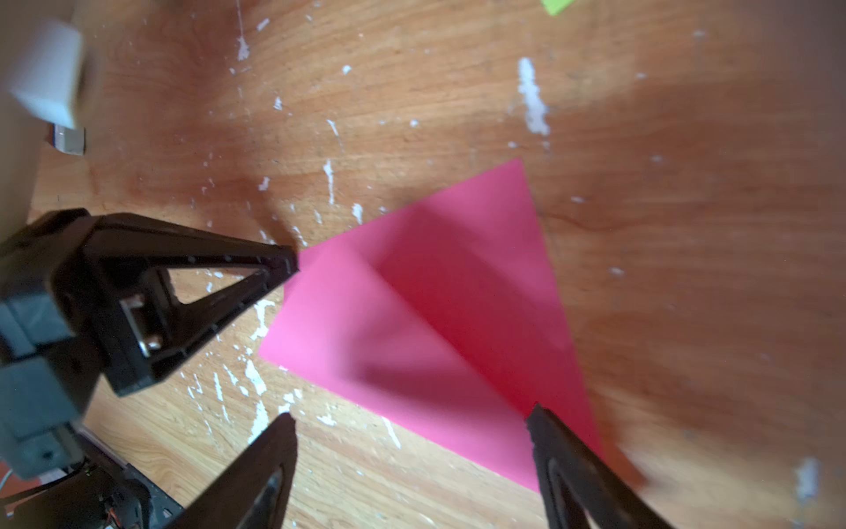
Depth-wise, along the approach, the paper at (421, 322) lies in front of the fingers by 0.052 meters.
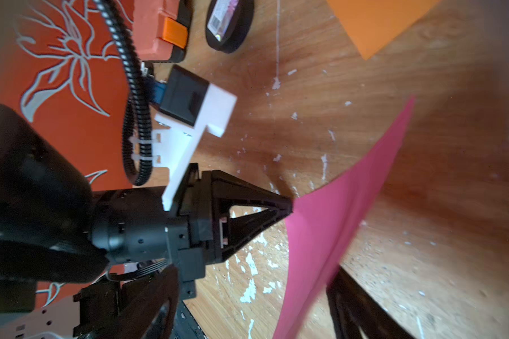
Depth-wise, along the approach, the pink paper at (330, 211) lies in front of the fingers by 0.068 meters.
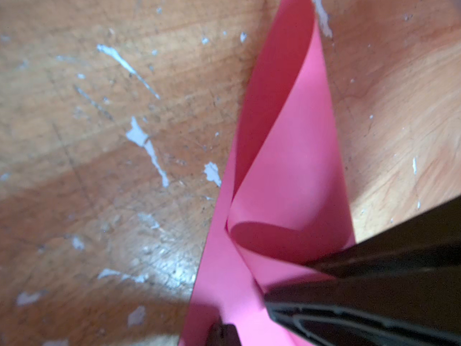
Depth-wise, along the approach, the pink sheet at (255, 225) lies in front of the fingers by 0.023 meters.
